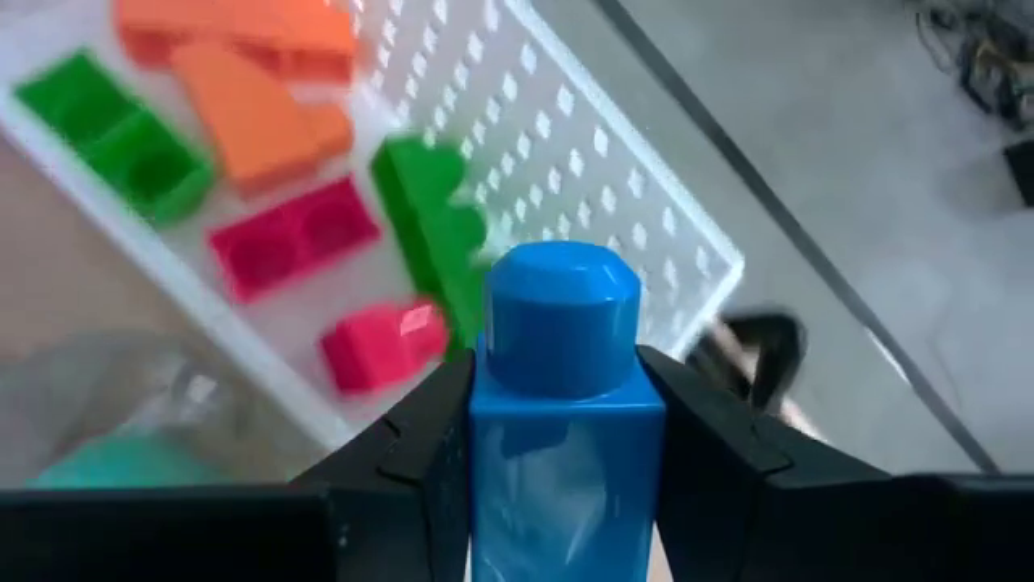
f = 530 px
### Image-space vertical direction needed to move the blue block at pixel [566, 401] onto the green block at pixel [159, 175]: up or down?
up

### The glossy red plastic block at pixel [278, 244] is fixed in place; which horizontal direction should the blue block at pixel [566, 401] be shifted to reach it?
left

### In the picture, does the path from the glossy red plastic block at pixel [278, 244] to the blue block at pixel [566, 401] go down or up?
down

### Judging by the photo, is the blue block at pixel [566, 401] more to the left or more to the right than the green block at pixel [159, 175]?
right

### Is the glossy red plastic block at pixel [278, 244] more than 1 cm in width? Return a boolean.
True

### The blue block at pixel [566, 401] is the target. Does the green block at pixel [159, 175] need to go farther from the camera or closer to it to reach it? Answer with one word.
closer

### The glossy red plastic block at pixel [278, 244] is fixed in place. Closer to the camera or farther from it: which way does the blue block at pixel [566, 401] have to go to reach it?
farther

